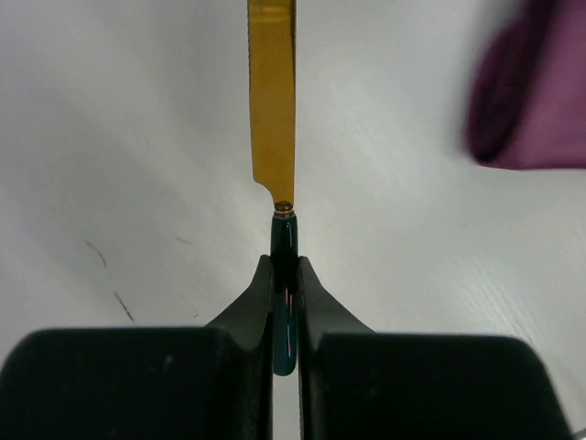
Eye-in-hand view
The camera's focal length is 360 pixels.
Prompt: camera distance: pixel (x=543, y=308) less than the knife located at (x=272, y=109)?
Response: nope

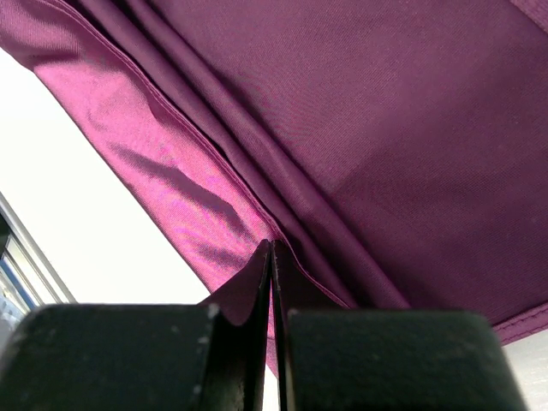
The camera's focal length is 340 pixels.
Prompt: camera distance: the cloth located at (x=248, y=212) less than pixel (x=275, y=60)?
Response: nope

